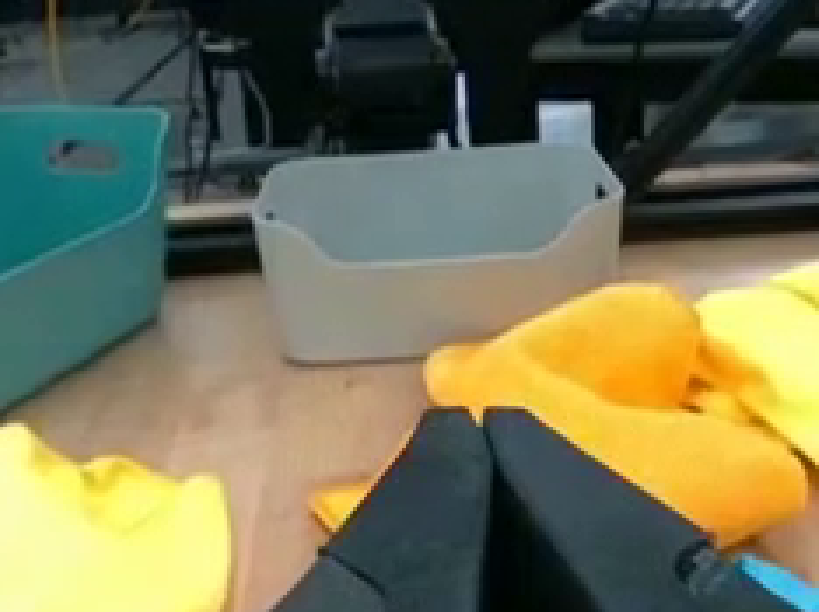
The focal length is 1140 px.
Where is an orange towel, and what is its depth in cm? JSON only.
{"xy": [600, 365], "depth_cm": 46.5}
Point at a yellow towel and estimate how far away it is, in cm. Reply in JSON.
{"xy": [1, 571], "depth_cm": 36.7}
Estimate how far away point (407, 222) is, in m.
0.709
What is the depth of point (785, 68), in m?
1.057
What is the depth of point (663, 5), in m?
1.115
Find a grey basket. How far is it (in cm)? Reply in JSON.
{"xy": [390, 225], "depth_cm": 71.0}
